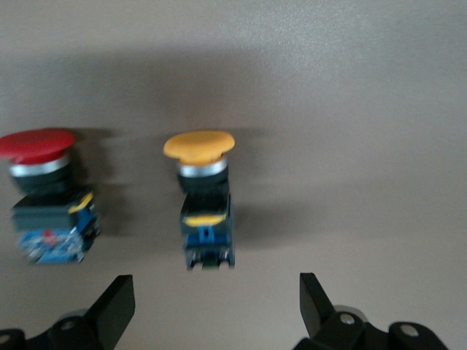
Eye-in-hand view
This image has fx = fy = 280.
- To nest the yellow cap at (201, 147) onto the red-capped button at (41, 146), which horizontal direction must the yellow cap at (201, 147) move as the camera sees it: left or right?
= left
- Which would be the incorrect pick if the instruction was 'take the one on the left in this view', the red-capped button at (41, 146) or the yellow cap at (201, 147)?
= the yellow cap
